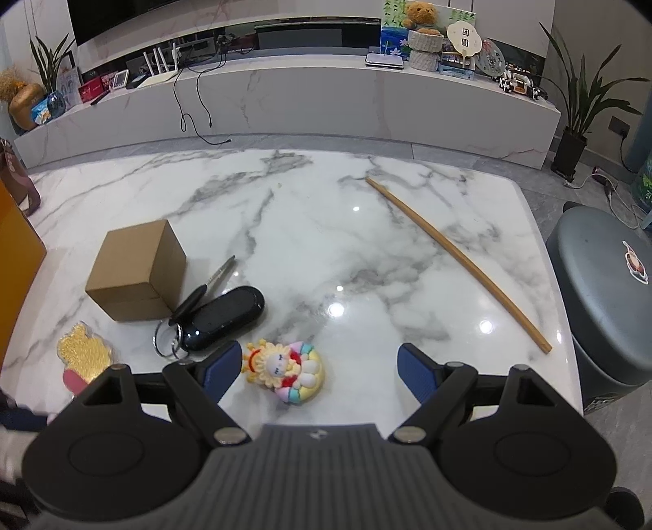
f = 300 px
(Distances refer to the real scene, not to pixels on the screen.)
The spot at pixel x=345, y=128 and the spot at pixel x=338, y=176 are 96.9 cm apart.
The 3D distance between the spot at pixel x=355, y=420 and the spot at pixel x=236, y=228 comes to 18.0 cm.
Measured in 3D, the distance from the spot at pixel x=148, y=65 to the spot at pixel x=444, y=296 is 167.7 cm.
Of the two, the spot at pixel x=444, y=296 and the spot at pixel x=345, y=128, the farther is the spot at pixel x=345, y=128.
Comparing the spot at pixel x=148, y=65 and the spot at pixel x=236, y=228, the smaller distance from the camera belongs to the spot at pixel x=236, y=228.
